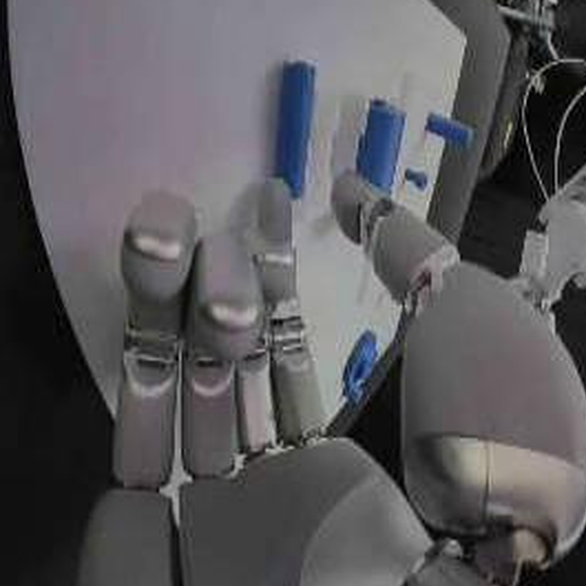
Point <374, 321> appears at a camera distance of 35.6 centimetres.
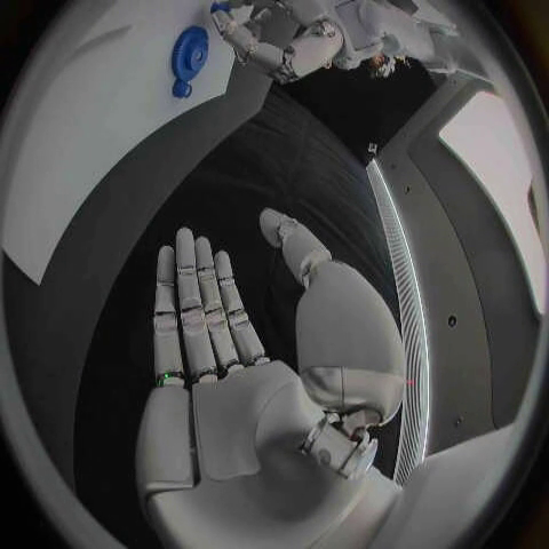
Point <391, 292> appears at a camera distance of 136.0 centimetres.
